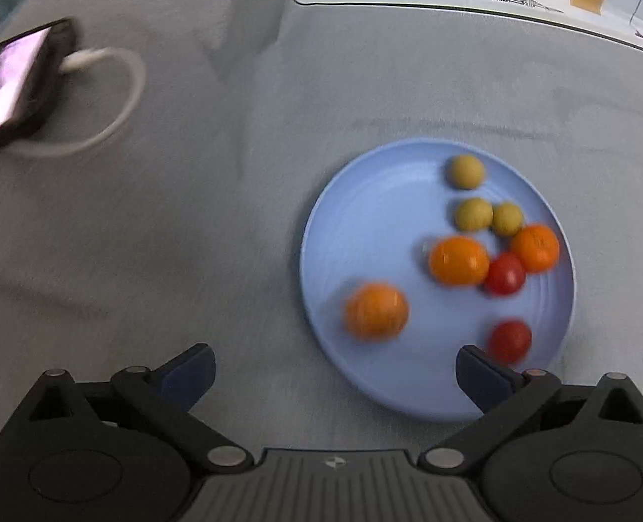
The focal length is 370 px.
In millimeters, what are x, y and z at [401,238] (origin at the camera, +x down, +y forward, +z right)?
(-16, 257, 56)

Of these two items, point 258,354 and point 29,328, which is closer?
point 29,328

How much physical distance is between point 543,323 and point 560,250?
0.189ft

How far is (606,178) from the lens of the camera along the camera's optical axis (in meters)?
0.279

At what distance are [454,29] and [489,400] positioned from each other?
399mm

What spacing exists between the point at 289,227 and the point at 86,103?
0.510ft

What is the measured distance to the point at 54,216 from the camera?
13.8 cm

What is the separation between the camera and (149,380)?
0.301 ft

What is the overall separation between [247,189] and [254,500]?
23.1 cm

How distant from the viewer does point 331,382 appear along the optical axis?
223mm

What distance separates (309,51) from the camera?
0.330 metres

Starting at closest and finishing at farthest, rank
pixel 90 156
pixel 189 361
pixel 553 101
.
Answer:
1. pixel 189 361
2. pixel 90 156
3. pixel 553 101

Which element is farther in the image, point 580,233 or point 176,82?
point 580,233

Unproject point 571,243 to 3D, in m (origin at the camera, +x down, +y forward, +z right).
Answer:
(-0.014, 0.259, 0.209)

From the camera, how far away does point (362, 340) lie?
0.733 ft

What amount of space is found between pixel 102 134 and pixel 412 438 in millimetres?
240

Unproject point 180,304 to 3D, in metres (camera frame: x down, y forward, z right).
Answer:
(0.023, 0.181, -0.073)

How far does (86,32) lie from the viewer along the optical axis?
151 mm

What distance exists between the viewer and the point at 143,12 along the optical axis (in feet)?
0.581

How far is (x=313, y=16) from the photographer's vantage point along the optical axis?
0.354m

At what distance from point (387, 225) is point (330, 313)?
0.077 metres

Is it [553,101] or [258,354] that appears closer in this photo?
[258,354]

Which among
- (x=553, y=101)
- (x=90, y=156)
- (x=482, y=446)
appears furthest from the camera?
(x=553, y=101)
